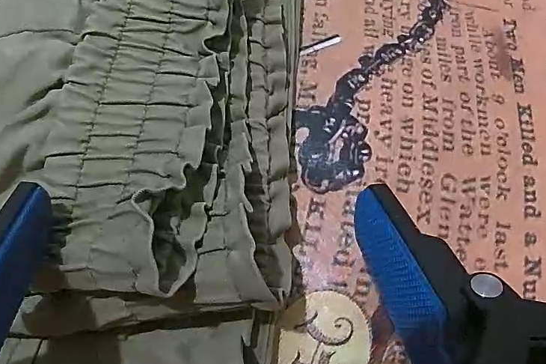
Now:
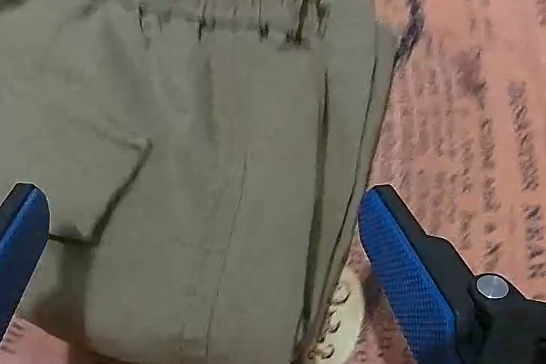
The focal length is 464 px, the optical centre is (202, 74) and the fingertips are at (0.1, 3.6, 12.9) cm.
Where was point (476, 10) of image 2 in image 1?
out of view
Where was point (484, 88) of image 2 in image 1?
[519, 69]
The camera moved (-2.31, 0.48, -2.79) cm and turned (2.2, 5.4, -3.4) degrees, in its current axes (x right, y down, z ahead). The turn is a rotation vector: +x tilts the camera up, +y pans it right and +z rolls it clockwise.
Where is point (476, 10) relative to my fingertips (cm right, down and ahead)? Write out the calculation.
Match in image 1: out of view, so can't triangulate
Depth by eye ≈ 24.6 cm
Right of the camera ≈ 16.8 cm
Down from the camera ≈ -3.9 cm
From the fingertips = (right, down, depth) - fingertips = (16.8, -3.9, 24.6) - (0.1, 3.6, 12.9) = (16.7, -7.5, 11.7) cm
Would the fingertips close on that exact spot? no
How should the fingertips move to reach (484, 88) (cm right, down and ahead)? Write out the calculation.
Match in image 1: (519, 69)
Lens distortion: too large to triangulate
Depth by eye ≈ 21.0 cm
Right of the camera ≈ 14.7 cm
Down from the camera ≈ 0.7 cm
From the fingertips = (right, down, depth) - fingertips = (14.7, 0.7, 21.0) - (0.1, 3.6, 12.9) = (14.6, -2.9, 8.1) cm
Would the fingertips close on that exact spot? no
